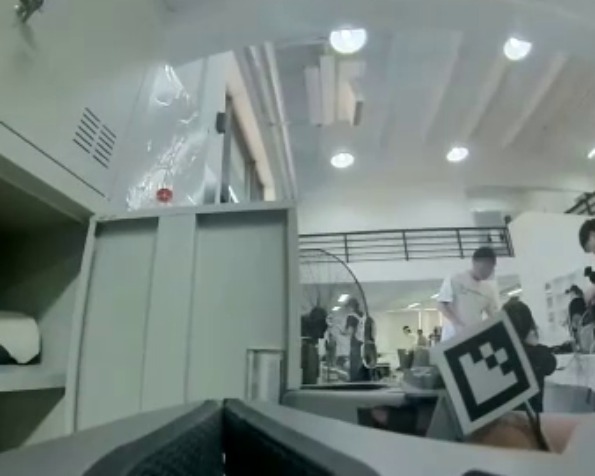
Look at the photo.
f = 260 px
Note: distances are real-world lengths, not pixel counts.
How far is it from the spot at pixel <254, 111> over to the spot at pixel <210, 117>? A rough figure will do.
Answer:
2.41 meters
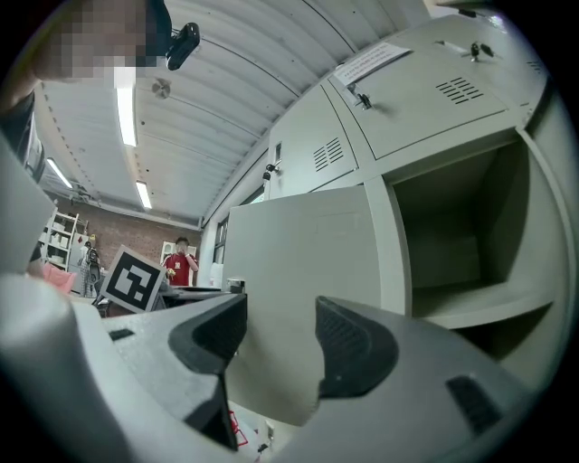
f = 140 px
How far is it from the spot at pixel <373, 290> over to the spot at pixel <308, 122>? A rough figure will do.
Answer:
0.44 meters
